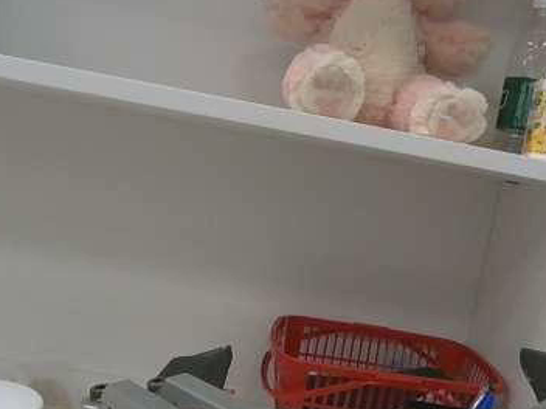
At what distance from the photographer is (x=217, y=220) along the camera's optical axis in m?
0.76

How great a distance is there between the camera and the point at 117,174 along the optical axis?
2.480ft

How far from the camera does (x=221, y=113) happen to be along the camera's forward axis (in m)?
0.51

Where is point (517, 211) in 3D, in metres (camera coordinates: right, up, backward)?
(0.282, -0.008, -0.674)

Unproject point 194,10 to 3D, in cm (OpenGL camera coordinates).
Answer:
(-9.1, 23.1, -74.0)

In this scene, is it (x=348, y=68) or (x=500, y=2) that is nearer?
(x=348, y=68)

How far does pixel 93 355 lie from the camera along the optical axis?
30.47 inches

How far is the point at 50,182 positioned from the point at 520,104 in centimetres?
54.5

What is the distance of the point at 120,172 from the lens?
2.480 ft

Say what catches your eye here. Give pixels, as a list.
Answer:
- red basket (377, 363)

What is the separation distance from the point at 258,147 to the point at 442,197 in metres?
0.24

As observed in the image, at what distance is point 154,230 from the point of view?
0.76 m

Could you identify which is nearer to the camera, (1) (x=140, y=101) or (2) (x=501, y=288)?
(1) (x=140, y=101)

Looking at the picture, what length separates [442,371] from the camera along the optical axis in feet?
2.40

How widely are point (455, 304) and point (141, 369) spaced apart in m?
0.40

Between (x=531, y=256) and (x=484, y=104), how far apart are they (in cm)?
18.0

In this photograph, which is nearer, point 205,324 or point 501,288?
point 501,288

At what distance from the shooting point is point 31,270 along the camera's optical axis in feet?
2.52
